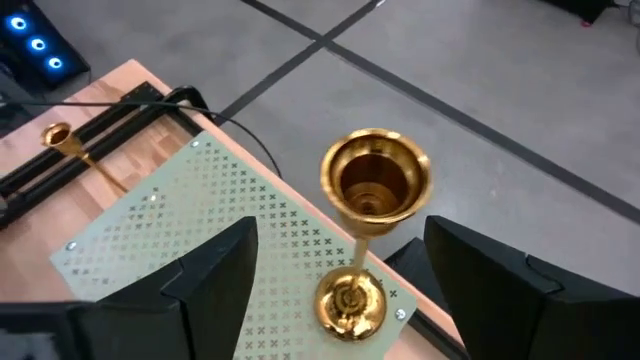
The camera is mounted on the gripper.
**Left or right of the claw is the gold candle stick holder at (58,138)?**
Left.

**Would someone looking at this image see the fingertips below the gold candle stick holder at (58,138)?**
Yes.

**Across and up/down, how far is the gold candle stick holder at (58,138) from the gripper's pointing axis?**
0.302 m left / 0.027 m down.

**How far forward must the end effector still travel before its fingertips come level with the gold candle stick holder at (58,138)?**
Roughly 0.255 m.

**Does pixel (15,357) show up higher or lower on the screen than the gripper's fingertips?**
Lower.

